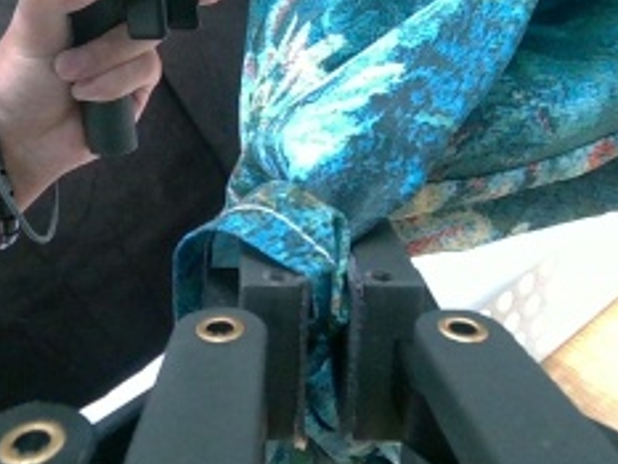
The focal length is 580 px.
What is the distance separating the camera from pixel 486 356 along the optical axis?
71 millimetres

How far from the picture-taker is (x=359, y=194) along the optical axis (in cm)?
9.7

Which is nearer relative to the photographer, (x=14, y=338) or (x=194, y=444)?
(x=194, y=444)

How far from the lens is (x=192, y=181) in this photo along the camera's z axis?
3.589 feet

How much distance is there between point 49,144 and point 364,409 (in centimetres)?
24.5

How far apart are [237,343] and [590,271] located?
27.8 centimetres

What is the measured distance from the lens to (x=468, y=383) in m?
0.065

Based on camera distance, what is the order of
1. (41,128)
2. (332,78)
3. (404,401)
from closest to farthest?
(404,401) < (332,78) < (41,128)

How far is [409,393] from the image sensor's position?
0.079 m

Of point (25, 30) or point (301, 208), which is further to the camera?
point (25, 30)

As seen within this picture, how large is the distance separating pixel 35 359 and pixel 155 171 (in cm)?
41.4

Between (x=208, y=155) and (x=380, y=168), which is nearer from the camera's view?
(x=380, y=168)

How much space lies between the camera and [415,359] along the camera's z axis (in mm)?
75

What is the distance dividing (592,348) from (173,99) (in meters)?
0.868

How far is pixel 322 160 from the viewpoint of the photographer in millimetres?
95

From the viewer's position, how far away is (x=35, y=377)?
1.045 m

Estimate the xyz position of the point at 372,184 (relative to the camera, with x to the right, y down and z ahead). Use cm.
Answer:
(1.0, -0.8, 9.7)

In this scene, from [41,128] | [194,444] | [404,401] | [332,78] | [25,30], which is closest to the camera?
[194,444]

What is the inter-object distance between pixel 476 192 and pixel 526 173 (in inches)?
0.44

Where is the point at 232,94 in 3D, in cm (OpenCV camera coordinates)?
(-14.8, -26.3, 108.0)

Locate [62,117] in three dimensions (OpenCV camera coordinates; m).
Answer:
(-0.120, -0.055, 0.267)

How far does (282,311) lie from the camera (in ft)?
0.269

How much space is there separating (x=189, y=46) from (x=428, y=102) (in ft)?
3.254
